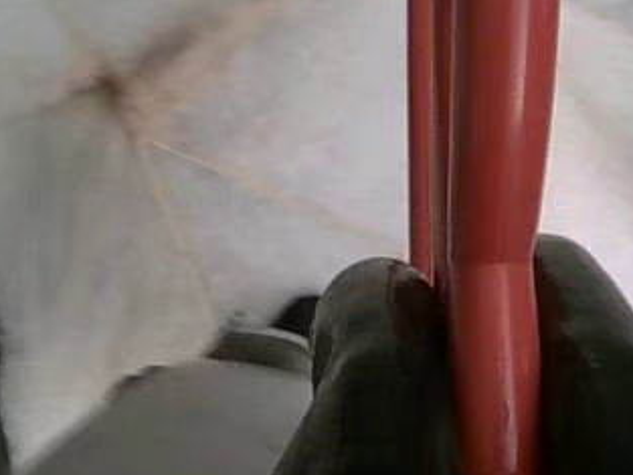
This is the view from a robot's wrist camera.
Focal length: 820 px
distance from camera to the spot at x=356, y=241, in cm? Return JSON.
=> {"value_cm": 61.7}
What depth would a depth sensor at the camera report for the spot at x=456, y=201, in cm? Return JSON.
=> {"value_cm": 6.9}
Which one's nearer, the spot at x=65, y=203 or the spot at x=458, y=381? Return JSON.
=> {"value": "spot at x=458, y=381"}
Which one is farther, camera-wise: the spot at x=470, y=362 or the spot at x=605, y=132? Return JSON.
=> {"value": "spot at x=605, y=132"}
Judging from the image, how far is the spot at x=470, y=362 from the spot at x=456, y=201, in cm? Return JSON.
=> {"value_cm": 1.4}
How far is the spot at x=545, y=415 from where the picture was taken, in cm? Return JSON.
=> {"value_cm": 6.6}
